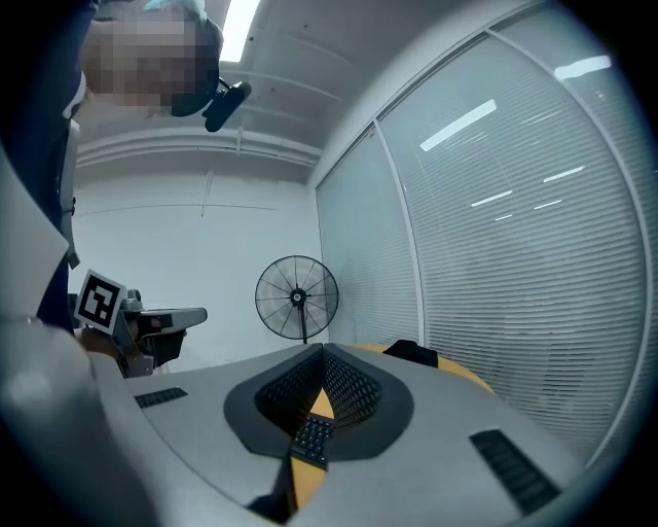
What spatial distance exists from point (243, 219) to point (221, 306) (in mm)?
938

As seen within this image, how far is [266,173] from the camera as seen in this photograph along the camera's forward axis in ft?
5.88

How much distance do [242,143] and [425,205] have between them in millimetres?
1803

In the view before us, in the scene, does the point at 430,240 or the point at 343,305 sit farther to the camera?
the point at 343,305

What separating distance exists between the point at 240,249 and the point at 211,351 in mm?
1080

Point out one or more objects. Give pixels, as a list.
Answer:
- keyboard (308, 437)

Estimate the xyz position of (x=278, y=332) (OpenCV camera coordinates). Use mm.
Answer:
(-445, 583, 1248)

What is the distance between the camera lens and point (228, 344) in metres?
1.29

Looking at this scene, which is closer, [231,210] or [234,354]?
[234,354]

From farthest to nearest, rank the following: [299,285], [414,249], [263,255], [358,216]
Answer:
[263,255], [299,285], [358,216], [414,249]

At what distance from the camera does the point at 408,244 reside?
2.766ft

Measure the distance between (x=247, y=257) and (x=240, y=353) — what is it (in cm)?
98.5

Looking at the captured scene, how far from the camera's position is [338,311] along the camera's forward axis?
4.822 feet

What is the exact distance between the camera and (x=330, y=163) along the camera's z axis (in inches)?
58.74

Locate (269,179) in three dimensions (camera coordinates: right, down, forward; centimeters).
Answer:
(-77.4, -111.1, 179.6)

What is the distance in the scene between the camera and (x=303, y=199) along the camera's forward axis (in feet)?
6.38

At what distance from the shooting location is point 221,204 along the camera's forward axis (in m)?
1.46

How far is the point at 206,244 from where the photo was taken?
4.372 feet
